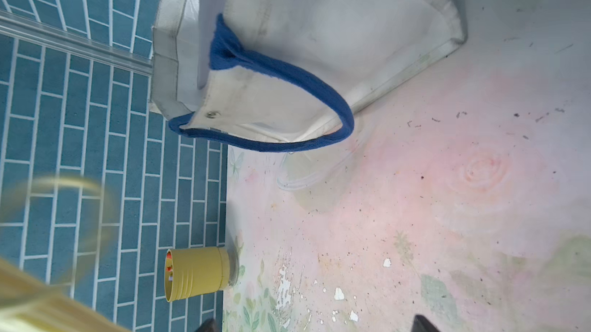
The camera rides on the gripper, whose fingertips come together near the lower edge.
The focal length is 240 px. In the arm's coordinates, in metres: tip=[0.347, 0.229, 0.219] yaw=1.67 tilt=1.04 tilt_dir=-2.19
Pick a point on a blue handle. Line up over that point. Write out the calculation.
Blue handle: at (277, 69)
Going straight down, the gripper lands at: (489, 270)
Gap right in the picture ≈ -0.068 m
Gap up in the picture ≈ 0.143 m
Picture right, in the arm's axes = (cos(yaw), sin(yaw)) = (cos(1.67), sin(1.67)) = (-0.099, 0.995)
Picture up, in the arm's axes = (-sin(yaw), cos(yaw)) = (-0.995, -0.099)
Move = gap right × picture right + gap up × picture up = -0.068 × (-0.099, 0.995) + 0.143 × (-0.995, -0.099) = (-0.136, -0.082) m
New position = tip + move = (0.347, 0.229) + (-0.136, -0.082) = (0.211, 0.147) m
Distance to move = √((-0.136)² + (-0.082)²) = 0.159 m
Lined up already (within 0.02 m)? 0.159 ≥ 0.02, so no
